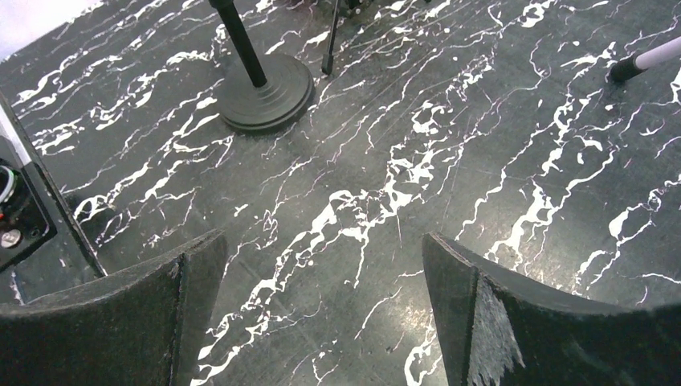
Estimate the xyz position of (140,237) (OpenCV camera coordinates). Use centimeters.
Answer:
(-19.5, 4.0, 33.7)

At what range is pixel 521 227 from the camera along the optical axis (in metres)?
0.284

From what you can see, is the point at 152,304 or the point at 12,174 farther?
the point at 12,174

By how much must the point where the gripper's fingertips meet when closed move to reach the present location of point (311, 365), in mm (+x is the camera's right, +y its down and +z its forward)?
(-14, 109, 110)

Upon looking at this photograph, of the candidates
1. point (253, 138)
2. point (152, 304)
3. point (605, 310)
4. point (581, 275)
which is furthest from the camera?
point (253, 138)

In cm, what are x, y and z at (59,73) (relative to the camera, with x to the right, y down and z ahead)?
(-40.1, -17.5, 49.1)

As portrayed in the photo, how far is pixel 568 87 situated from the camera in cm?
34.2

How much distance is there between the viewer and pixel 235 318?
0.286 m

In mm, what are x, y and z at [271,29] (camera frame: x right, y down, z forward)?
(-93, -222, 460)

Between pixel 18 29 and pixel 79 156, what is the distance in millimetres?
317

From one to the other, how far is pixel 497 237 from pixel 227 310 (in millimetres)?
231

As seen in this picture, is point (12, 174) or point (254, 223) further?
point (12, 174)

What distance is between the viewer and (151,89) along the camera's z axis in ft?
1.446

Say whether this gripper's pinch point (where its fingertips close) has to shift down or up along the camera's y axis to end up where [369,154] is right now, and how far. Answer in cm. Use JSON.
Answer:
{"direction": "up", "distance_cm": 5.8}

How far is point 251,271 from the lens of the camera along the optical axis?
303mm

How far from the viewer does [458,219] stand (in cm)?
29.6

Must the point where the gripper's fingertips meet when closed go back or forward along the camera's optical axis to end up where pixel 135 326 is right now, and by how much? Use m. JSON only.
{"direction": "back", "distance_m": 0.066}

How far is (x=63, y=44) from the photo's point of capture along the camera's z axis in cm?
52.4

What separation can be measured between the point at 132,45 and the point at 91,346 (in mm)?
551

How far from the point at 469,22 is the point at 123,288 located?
0.446 m

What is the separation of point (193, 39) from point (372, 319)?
0.440 metres

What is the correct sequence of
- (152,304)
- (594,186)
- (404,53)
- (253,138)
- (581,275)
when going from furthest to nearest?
(404,53)
(253,138)
(594,186)
(581,275)
(152,304)

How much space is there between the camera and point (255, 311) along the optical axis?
0.936 ft

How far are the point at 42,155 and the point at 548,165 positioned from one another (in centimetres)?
55.4

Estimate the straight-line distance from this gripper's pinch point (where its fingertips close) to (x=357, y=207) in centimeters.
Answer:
16.8

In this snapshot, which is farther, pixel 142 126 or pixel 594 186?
pixel 142 126

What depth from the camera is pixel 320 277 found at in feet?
0.953
